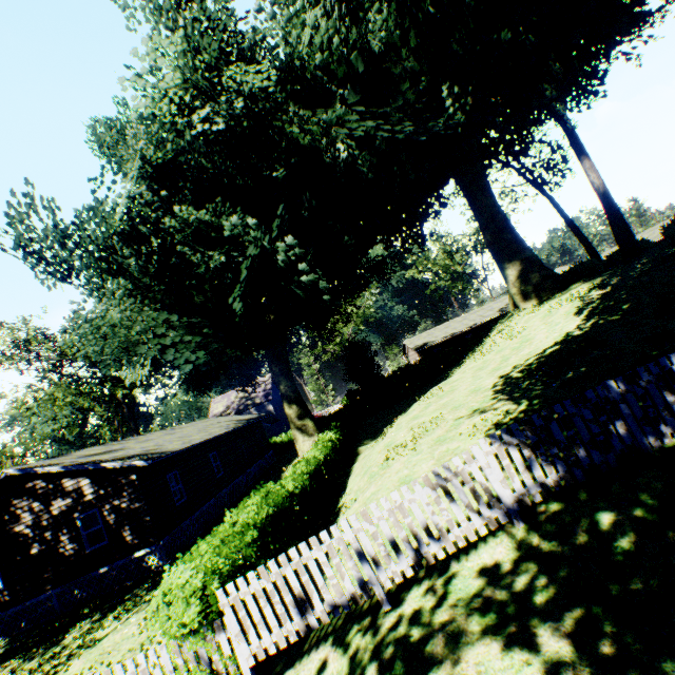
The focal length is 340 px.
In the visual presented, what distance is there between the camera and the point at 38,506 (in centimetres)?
1527

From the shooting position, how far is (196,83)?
1291 centimetres

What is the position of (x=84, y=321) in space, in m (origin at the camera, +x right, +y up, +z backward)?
(-16.03, 1.04, -21.42)

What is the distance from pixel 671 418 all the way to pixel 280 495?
8751 millimetres

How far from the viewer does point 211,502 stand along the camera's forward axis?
65.1 ft

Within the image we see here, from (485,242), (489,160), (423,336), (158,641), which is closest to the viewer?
(158,641)

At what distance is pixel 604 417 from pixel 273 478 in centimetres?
2107

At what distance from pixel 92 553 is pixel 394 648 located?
639 inches

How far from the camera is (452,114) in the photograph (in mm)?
14789

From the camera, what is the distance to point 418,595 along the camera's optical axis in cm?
545

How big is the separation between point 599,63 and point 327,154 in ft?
43.0

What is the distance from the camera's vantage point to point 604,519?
15.5ft

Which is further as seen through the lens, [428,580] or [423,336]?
[423,336]

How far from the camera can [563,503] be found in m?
5.36

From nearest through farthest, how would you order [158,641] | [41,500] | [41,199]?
[158,641]
[41,199]
[41,500]

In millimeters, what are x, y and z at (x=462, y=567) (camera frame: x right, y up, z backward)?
(2044, -3769, -5520)

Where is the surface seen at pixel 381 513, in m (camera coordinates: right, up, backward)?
(0.72, -2.89, -5.56)

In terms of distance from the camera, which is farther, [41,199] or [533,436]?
[41,199]

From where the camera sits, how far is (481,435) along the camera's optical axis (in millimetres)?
9156

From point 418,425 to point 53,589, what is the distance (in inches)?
686

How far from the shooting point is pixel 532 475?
6.43 metres

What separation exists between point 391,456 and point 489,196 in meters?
16.8

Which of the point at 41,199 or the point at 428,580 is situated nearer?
the point at 428,580
